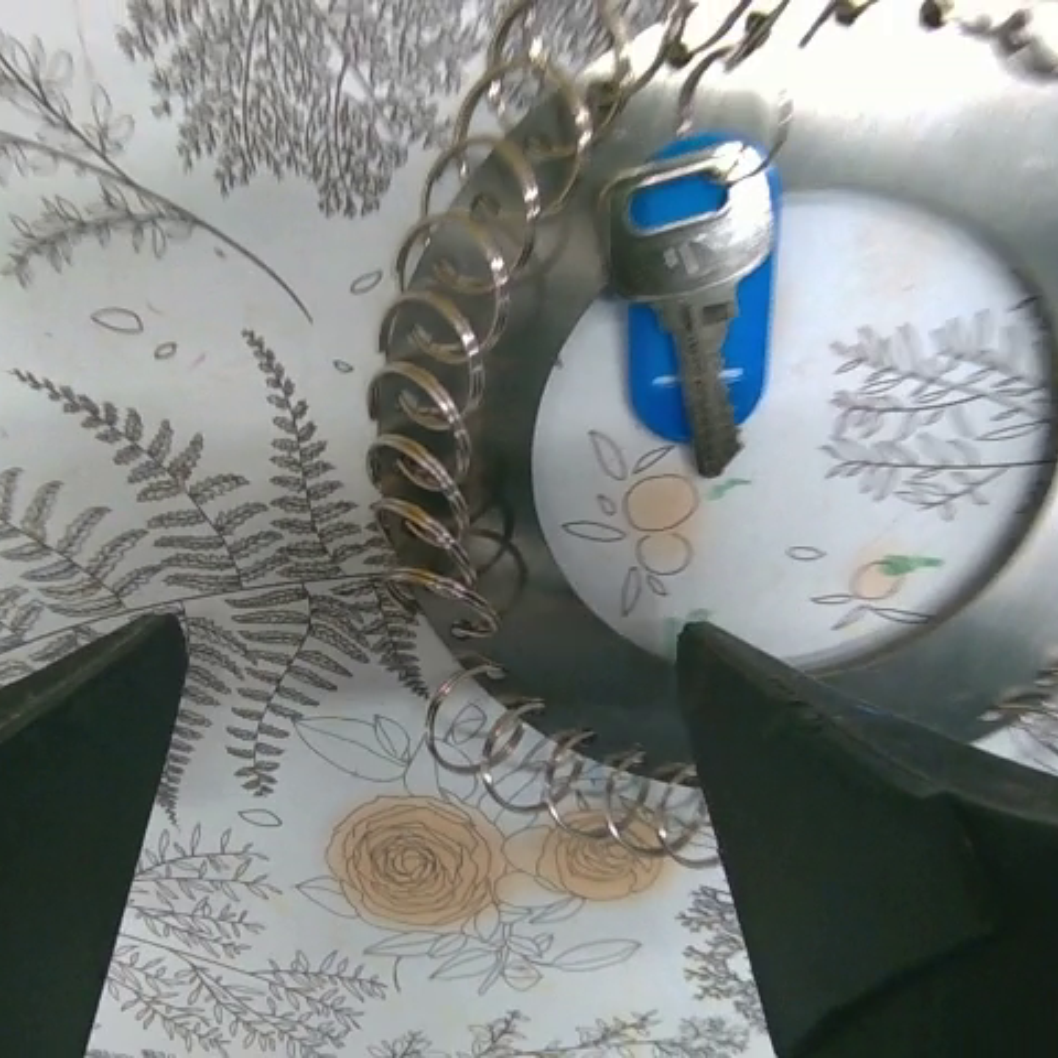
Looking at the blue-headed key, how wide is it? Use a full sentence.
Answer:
A gripper closing on the blue-headed key needs an opening of about 23 mm.
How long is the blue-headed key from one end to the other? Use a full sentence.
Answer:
The longest side of the blue-headed key is approximately 47 mm.
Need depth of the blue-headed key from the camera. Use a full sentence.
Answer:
The camera is separated from the blue-headed key by 128 mm.
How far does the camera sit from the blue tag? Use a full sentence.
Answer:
The distance from the camera to the blue tag is 142 mm.
